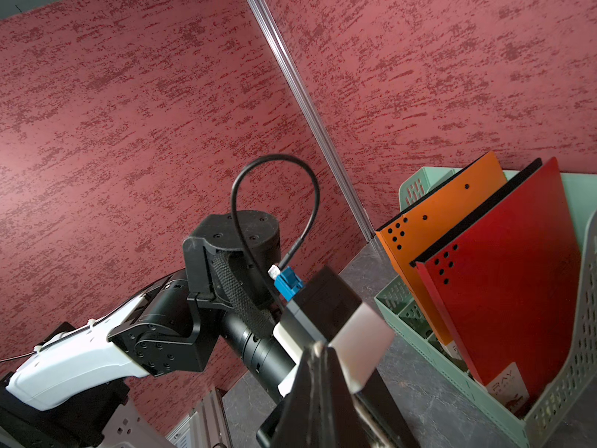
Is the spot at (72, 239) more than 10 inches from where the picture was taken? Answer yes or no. Yes
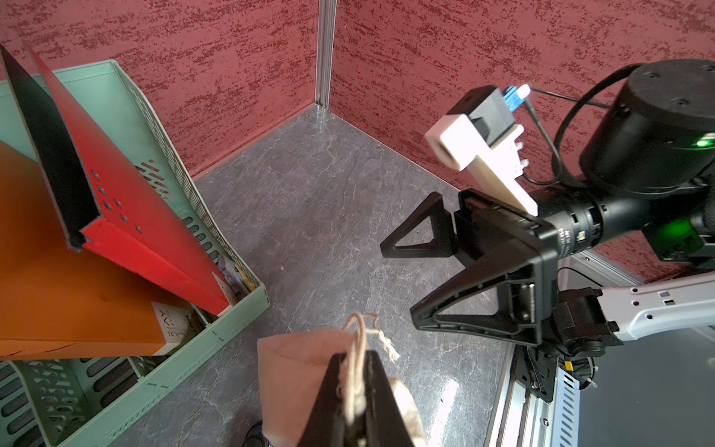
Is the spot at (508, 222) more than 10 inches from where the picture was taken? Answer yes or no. No
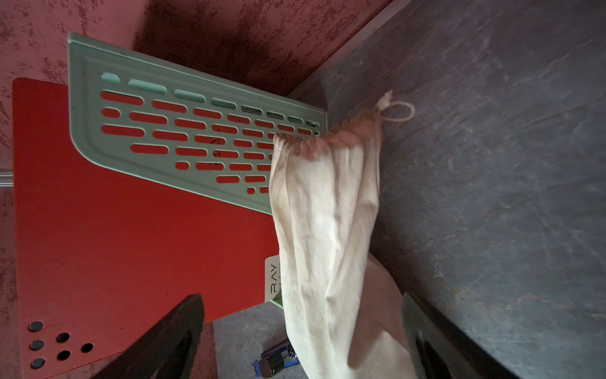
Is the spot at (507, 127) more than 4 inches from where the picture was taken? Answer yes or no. Yes
